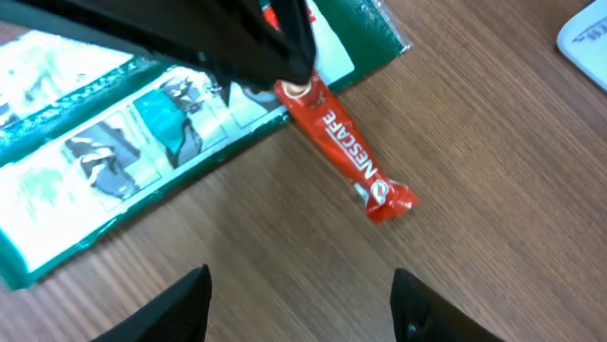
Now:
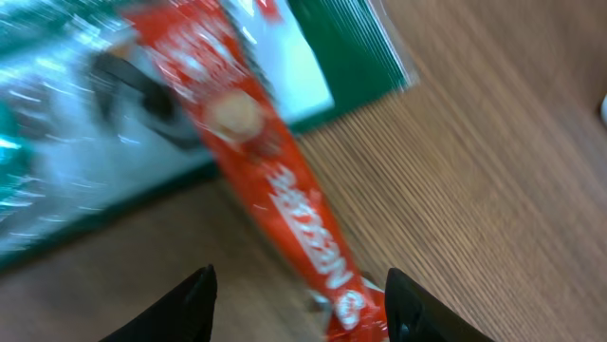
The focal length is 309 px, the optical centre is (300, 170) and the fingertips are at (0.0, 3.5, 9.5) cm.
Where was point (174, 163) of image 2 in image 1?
[263, 117]
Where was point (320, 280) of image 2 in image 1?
[359, 174]
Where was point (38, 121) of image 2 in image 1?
[190, 101]
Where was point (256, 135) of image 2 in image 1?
[309, 93]
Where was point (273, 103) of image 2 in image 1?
[317, 73]
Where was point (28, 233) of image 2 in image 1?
[192, 161]
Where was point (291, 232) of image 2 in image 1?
[338, 147]
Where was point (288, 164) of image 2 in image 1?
[331, 108]
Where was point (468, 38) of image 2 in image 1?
[449, 10]
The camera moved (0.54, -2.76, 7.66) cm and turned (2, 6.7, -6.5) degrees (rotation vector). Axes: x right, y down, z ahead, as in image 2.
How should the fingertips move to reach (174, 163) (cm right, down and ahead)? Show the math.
In image 1: (263, 117)
Lens distortion: small
With the camera's turn undone = (263, 117) rotated by (-2, -6.7, 6.5) degrees = (232, 121)
Parallax in x = 232 - 174 = 58 px
Pixels from centre = 232 - 300 = -68 px
Depth = (focal length * move right - pixels from centre * move ahead) / parallax = (309 * 0.54 - (-68) * 7.66) / 58 = (166.86 - (-520.88)) / 58 = 687.74 / 58 = 11.9 cm
Right of the camera = (x - centre x) * depth / focal length = (174 - 300) * 11.9 / 309 = -4.9 cm
Down from the camera = (y - centre y) * depth / focal length = (163 - 170) * 11.9 / 309 = -0.3 cm
Offset = (right, down, depth) - fingertips = (-4.9, -0.3, 11.9) - (0.0, 3.5, 9.5) = (-4.9, -3.8, 2.4) cm
Between the fingers? no
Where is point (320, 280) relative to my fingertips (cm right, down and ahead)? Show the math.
In image 1: (359, 174)
Lens distortion: small
With the camera's turn undone = (359, 174) rotated by (-2, -6.7, 6.5) degrees = (321, 189)
Parallax in y = 189 - 280 = -91 px
Pixels from centre = 189 - 170 = 19 px
Depth = (focal length * move down - pixels from centre * move ahead) / parallax = (309 * (-2.76) - 19 * 7.66) / (-91) = (-852.84 - 145.54) / (-91) = -998.38 / (-91) = 11.0 cm
Right of the camera = (x - centre x) * depth / focal length = (320 - 300) * 11.0 / 309 = 0.7 cm
Down from the camera = (y - centre y) * depth / focal length = (280 - 170) * 11.0 / 309 = 3.9 cm
Offset = (right, down, depth) - fingertips = (0.7, 3.9, 11.0) - (0.0, 3.5, 9.5) = (0.7, 0.4, 1.5) cm
Between the fingers? maybe
